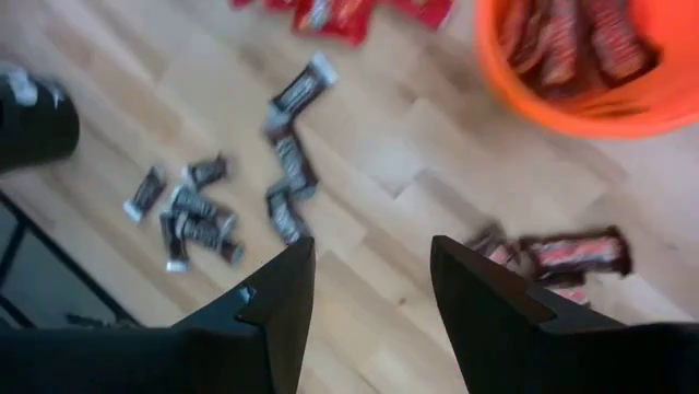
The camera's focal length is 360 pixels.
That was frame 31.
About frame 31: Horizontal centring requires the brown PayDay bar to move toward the right.
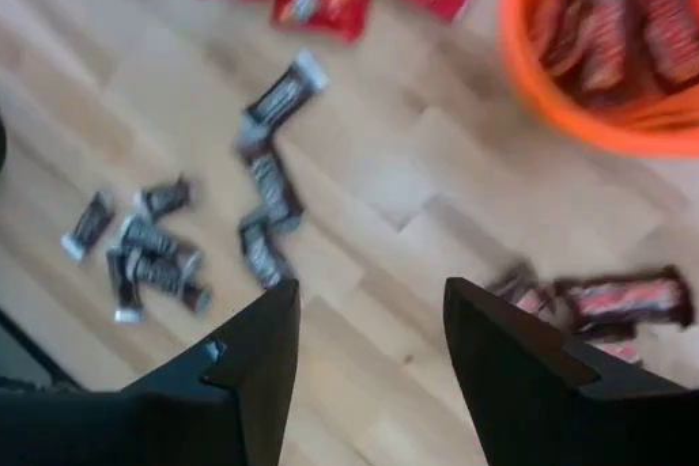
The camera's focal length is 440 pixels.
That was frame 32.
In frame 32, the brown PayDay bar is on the left.
